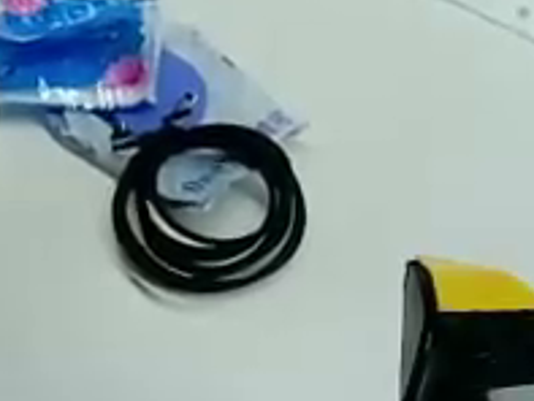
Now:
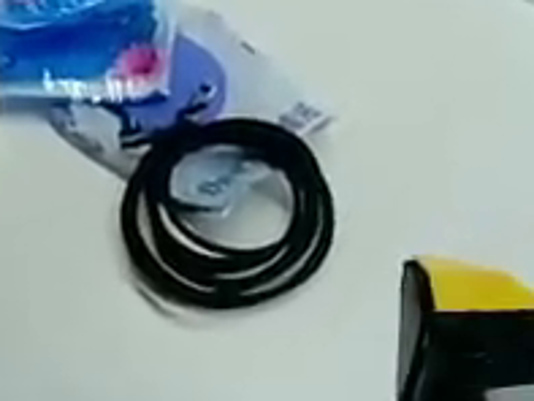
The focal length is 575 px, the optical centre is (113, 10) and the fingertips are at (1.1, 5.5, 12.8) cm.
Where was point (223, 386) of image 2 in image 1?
[211, 372]
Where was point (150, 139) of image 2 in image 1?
[138, 142]
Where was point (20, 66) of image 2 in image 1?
[18, 75]
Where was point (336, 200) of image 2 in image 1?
[306, 197]
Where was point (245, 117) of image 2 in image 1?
[225, 123]
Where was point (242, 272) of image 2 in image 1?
[223, 260]
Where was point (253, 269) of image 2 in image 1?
[233, 257]
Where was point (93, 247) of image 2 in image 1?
[87, 241]
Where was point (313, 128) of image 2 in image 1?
[286, 134]
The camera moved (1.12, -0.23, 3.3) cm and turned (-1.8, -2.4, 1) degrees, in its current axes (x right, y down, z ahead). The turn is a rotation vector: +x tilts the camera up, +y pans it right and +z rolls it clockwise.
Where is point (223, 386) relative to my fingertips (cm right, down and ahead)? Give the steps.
Match in image 1: (211, 372)
Lens distortion: too large to triangulate
Depth ~ 21.4 cm
Right of the camera ~ 4.9 cm
Down from the camera ~ 16.9 cm
From the fingertips = (right, down, depth) - fingertips = (4.9, 16.9, 21.4) - (1.1, 5.5, 12.8) = (3.8, 11.4, 8.6) cm
Between the fingers? no
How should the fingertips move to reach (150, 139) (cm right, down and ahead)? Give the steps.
Match in image 1: (138, 142)
Lens distortion: small
With the camera's turn undone = (138, 142) rotated by (1.8, 2.4, -1) degrees = (164, 123)
Disparity in y = 123 - 139 = -16 px
Pixels from centre = 123 - 10 = 113 px
Depth = (focal length * move down - pixels from centre * move ahead) / disparity = (575 * (-0.23) - 113 * 3.3) / (-16) = (-132.25 - 372.9) / (-16) = -505.15 / (-16) = 31.6 cm
Right of the camera ~ 2.1 cm
Down from the camera ~ 7.3 cm
From the fingertips = (right, down, depth) - fingertips = (2.1, 7.3, 31.6) - (1.1, 5.5, 12.8) = (1.0, 1.8, 18.8) cm
Between the fingers? no
